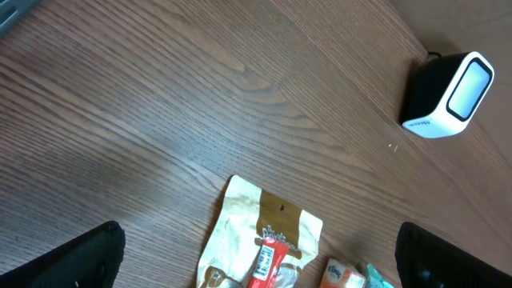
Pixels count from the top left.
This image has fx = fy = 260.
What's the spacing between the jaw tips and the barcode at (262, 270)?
I estimate 19.9 cm.
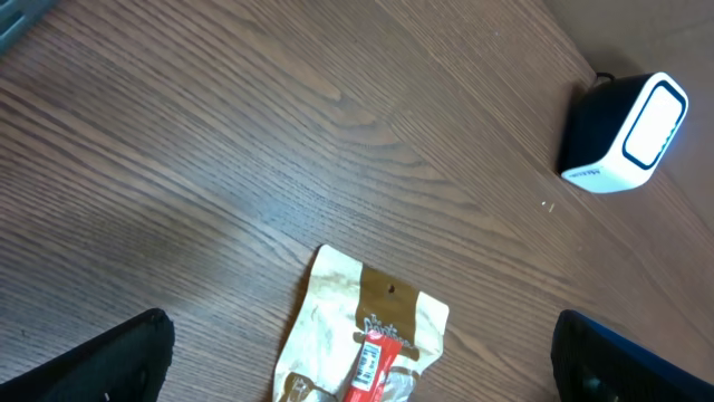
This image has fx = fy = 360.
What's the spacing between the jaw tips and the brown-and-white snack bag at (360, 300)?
I estimate 20.1 cm.
